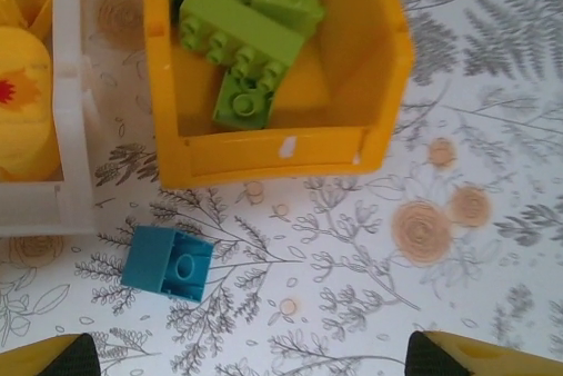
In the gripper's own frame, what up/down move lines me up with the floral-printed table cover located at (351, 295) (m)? down: 0.089
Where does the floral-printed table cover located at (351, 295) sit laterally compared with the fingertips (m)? right: 0.060
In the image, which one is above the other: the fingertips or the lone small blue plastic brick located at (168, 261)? the lone small blue plastic brick located at (168, 261)
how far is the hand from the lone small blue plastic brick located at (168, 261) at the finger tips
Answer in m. 0.116
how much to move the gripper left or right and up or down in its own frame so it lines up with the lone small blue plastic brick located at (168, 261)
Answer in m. left: 0.038; down: 0.045
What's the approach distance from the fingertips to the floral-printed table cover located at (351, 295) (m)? 0.130
